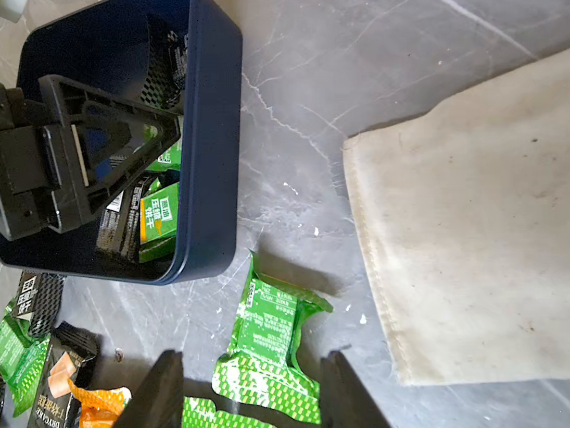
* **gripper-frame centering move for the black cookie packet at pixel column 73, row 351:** Left: 141mm, down: 164mm.
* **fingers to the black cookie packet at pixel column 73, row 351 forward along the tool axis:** 131mm.
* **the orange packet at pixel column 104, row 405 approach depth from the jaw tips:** 94mm.
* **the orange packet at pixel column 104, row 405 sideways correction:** Left: 103mm.
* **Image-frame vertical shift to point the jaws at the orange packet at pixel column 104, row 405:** Down.
